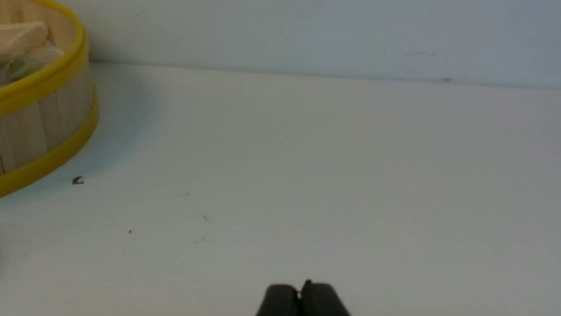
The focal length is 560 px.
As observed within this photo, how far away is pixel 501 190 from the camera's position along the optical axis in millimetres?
401

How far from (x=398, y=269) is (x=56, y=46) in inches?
14.63

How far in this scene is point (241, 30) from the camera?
0.540 metres

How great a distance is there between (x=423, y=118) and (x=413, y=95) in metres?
0.046

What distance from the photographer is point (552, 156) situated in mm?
443

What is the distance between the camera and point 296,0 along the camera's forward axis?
0.520 meters

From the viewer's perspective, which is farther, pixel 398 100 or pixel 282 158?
pixel 398 100

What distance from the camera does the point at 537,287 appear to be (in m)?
0.320

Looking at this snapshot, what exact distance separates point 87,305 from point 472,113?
0.360 metres

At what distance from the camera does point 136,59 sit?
0.570 metres

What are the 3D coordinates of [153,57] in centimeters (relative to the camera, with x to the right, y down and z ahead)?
(-12.7, -10.0, 56.6)

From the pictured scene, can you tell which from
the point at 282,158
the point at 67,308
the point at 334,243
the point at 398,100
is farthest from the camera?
the point at 398,100

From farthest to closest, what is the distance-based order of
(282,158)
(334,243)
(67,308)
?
1. (282,158)
2. (334,243)
3. (67,308)

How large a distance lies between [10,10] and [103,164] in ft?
0.695

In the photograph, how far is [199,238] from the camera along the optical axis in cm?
35.2

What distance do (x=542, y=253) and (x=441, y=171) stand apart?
9.9 cm

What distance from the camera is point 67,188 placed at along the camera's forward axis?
0.395 m

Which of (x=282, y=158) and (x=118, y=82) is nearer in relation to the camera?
(x=282, y=158)

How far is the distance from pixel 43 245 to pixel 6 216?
0.045 metres

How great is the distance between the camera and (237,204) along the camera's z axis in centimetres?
38.2

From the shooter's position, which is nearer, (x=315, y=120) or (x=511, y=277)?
(x=511, y=277)

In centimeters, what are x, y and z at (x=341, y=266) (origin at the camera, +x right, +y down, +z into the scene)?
(3.7, 6.4, 33.3)

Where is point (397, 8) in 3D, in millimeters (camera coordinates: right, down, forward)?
(105, -135, 514)
